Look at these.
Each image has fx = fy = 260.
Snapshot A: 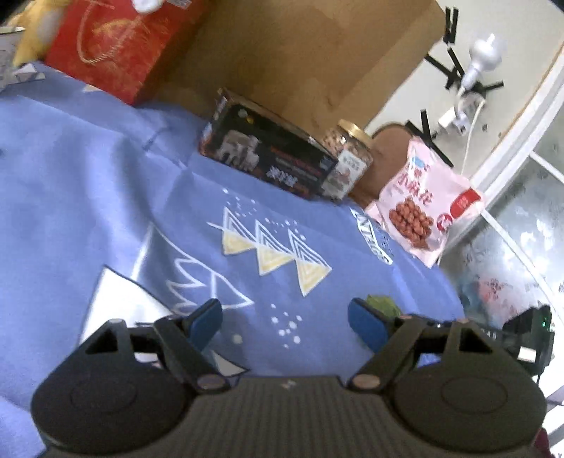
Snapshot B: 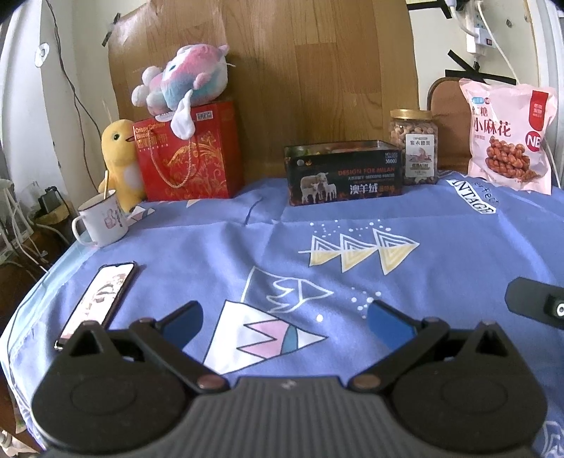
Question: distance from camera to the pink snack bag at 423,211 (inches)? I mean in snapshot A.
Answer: Roughly 21.2 inches

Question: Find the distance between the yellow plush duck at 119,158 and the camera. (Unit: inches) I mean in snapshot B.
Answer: Roughly 18.6 inches

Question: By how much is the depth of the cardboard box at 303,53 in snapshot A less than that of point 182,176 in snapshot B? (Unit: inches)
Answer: 3.7 inches

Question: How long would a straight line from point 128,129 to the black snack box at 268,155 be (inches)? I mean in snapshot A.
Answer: Roughly 7.6 inches

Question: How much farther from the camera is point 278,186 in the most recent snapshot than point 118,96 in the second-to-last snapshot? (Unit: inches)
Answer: 9.7 inches

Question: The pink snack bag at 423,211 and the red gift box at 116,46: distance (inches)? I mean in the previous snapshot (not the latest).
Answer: Roughly 26.1 inches

